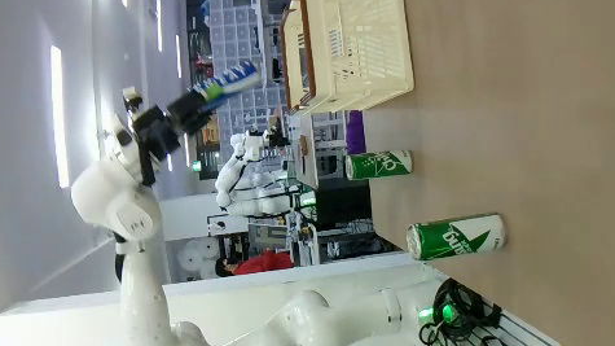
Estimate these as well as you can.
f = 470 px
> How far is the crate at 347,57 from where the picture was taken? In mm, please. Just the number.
835
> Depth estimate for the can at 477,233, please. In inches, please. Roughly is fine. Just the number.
24
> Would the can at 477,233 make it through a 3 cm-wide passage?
no
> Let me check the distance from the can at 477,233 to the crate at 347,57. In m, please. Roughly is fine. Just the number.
0.43
